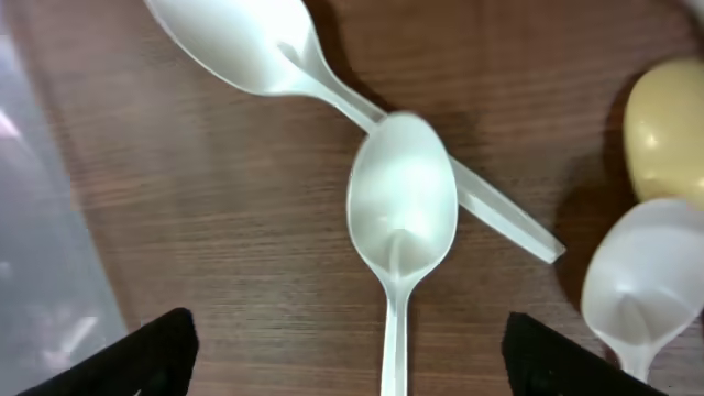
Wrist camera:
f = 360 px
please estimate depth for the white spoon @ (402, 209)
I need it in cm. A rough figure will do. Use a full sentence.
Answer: From the viewpoint of this photo, the white spoon @ (402, 209) is 12 cm away.
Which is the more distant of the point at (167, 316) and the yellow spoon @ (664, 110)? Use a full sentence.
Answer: In this photo, of the point at (167, 316) and the yellow spoon @ (664, 110), the more distant one is the yellow spoon @ (664, 110).
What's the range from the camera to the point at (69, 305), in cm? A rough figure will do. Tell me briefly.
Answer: The depth of the point at (69, 305) is 17 cm.
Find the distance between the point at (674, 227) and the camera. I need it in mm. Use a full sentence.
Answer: The estimated depth of the point at (674, 227) from the camera is 113 mm.
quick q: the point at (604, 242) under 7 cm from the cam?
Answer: No.
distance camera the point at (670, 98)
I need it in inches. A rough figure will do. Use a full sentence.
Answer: The point at (670, 98) appears at a camera distance of 4 in.
